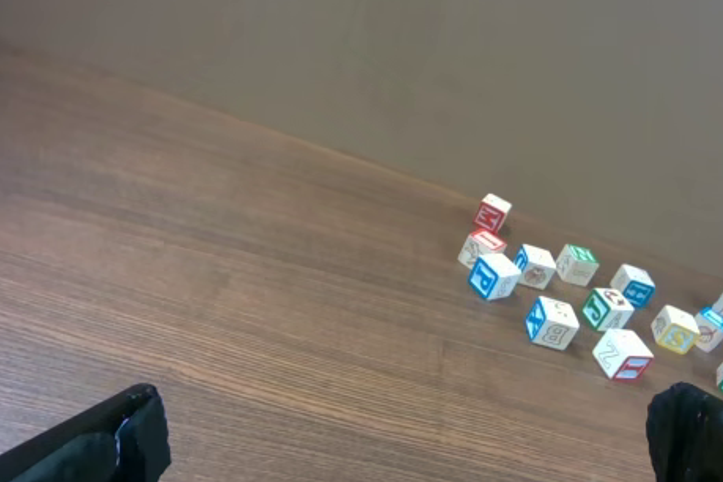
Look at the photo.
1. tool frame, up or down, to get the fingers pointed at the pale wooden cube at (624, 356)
Shift down.
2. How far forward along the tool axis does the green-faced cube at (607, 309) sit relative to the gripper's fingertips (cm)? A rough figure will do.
32 cm in the pointing direction.
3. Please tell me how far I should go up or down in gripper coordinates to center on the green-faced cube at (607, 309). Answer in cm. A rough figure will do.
You'd move 20 cm down.
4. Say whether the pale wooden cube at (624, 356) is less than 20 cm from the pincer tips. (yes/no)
no
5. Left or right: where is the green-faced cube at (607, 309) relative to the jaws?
Looks like right.
